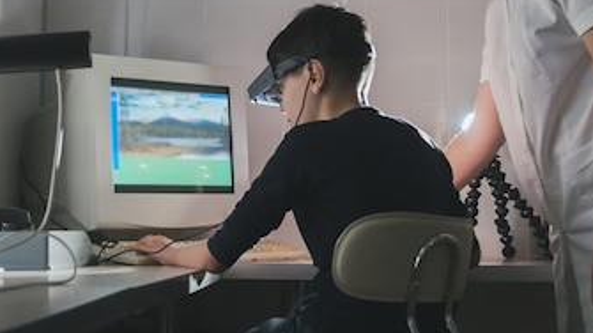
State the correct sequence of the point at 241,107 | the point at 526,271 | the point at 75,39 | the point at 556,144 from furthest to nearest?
the point at 241,107 > the point at 526,271 > the point at 556,144 > the point at 75,39

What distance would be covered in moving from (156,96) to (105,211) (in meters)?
0.34

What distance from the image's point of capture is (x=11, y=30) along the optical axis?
2.42 m

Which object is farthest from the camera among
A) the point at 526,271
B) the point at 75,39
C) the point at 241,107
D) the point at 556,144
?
the point at 241,107

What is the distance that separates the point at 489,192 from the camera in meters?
2.73

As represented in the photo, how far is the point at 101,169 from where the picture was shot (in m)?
2.16

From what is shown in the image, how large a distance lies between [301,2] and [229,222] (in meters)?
1.31

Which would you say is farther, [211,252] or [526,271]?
[526,271]

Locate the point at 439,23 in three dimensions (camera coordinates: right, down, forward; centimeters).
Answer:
(42, -42, 281)

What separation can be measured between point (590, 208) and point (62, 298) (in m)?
0.95

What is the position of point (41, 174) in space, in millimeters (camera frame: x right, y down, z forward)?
(-628, 21, 2284)

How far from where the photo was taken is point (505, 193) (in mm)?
2605

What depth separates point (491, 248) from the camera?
8.99 ft

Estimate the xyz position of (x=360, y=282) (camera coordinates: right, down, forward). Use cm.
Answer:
(10, 18, 153)

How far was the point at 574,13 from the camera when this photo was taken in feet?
4.90

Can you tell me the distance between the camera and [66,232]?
164cm

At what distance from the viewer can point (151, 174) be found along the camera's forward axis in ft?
7.46

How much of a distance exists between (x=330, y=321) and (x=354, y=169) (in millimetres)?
259

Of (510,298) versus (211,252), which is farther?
(510,298)

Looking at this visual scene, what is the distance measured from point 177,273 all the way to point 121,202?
0.78 m

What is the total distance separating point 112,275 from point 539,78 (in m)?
0.76

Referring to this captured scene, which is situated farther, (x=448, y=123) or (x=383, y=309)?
(x=448, y=123)

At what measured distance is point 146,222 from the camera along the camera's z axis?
7.26ft
